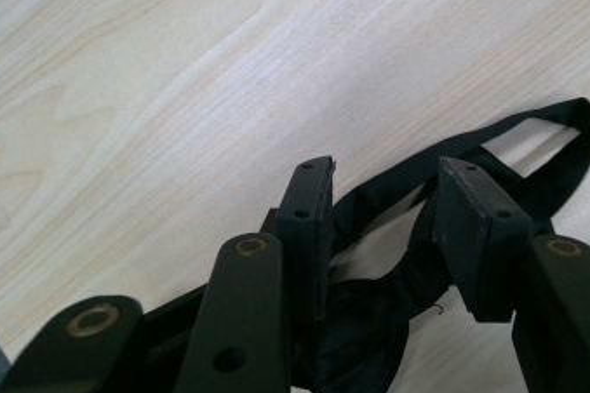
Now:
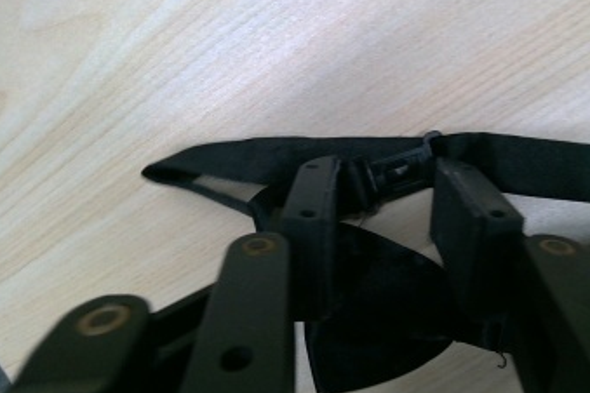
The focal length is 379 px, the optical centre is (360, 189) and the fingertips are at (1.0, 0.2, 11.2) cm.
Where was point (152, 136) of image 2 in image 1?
[153, 195]
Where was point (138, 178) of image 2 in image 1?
[143, 229]
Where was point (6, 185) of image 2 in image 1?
[40, 242]
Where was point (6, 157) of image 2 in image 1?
[40, 220]
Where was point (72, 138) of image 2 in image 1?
[92, 201]
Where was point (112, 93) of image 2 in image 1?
[122, 164]
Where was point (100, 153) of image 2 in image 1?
[113, 212]
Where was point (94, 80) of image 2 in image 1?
[108, 156]
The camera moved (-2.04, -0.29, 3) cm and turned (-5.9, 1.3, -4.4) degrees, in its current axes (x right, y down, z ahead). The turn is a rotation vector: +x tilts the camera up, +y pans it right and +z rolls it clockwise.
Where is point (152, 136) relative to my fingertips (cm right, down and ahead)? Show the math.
Same point in image 1: (153, 195)
Lens distortion: small
With the camera's turn undone = (153, 195) rotated by (5.9, -1.3, 4.4) degrees = (142, 139)
Disparity in x = 142 - 152 = -10 px
Pixels from centre = 142 - 360 = -218 px
Depth = (focal length · move right - pixels from centre · move ahead) / disparity = (379 · (-2.04) - (-218) · 3) / (-10) = (-773.16 - (-654)) / (-10) = -119.16 / (-10) = 11.9 cm
Right of the camera = (x - centre x) · depth / focal length = (152 - 360) · 11.9 / 379 = -6.5 cm
Down from the camera = (y - centre y) · depth / focal length = (136 - 189) · 11.9 / 379 = -1.7 cm
Offset = (right, down, depth) - fingertips = (-6.5, -1.7, 11.9) - (1.0, 0.2, 11.2) = (-7.5, -1.9, 0.7) cm
Would closing now pinch that exact spot? no
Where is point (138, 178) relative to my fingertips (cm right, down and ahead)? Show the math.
Same point in image 1: (143, 229)
Lens distortion: small
With the camera's turn undone = (143, 229) rotated by (5.9, -1.3, 4.4) degrees = (131, 173)
Disparity in x = 131 - 138 = -7 px, too small to triangulate
Estimated depth ≈ 12.0 cm
Right of the camera = (x - centre x) · depth / focal length = (138 - 360) · 12.0 / 379 = -7.0 cm
Down from the camera = (y - centre y) · depth / focal length = (178 - 189) · 12.0 / 379 = -0.3 cm
Offset = (right, down, depth) - fingertips = (-7.0, -0.3, 12.0) - (1.0, 0.2, 11.2) = (-8.0, -0.5, 0.8) cm
Would closing now pinch that exact spot? no
